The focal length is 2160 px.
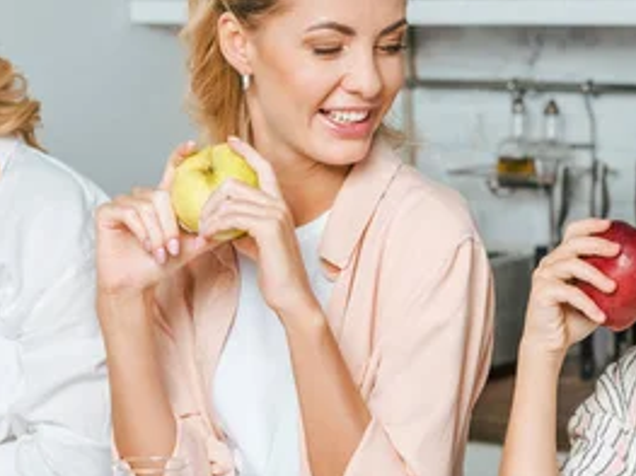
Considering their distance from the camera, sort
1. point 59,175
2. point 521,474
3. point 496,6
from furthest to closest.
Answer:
point 496,6 → point 59,175 → point 521,474

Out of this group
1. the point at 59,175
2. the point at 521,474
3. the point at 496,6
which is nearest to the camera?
the point at 521,474

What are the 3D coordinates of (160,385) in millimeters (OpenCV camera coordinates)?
(-185, 174, 2540)

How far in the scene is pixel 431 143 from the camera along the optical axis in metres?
4.40

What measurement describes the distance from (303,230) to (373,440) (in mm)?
335

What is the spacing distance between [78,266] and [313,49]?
0.48 meters

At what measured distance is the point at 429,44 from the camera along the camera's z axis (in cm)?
441

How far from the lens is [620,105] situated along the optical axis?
4.16 m

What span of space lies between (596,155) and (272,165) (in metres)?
1.67

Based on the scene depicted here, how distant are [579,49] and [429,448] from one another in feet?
6.36

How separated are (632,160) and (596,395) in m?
1.76

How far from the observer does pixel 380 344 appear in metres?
2.47

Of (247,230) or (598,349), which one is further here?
(598,349)

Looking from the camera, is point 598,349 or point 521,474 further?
point 598,349

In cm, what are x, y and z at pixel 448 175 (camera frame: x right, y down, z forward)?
(26, -13, 436)

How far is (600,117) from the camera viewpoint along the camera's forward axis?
4181 millimetres

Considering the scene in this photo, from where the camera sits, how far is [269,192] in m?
2.45

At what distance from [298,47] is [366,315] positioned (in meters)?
0.32

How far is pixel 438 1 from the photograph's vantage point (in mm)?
4033

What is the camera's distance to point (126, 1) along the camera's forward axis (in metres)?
4.36

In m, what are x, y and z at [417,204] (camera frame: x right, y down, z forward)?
(0.12, -0.04, 2.51)

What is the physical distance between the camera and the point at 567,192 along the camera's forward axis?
13.6 ft
